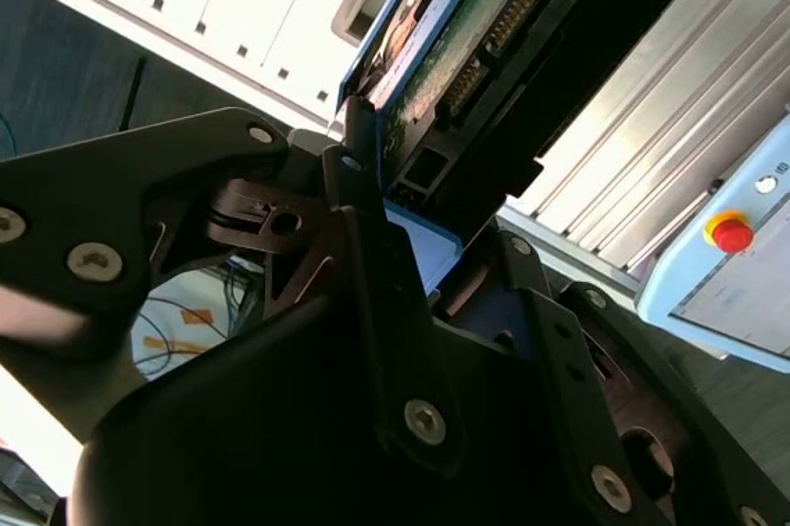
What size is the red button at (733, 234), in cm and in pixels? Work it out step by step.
Actual size ≈ 3.0 cm
Edge pixels: (719, 248), (745, 223)
Apparent size = sqrt((745 - 719)^2 + (248 - 223)^2) = 36 px
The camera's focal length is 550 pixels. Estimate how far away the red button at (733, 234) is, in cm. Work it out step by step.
Depth = focal length * actual size / apparent size = 550 * 3.0 / 36 = 45.8 cm
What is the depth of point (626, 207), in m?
0.532
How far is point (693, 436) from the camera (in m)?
0.095
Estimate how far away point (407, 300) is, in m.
0.086
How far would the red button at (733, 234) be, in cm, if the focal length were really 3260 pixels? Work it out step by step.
Depth = focal length * actual size / apparent size = 3260 * 3.0 / 36 = 271.7 cm
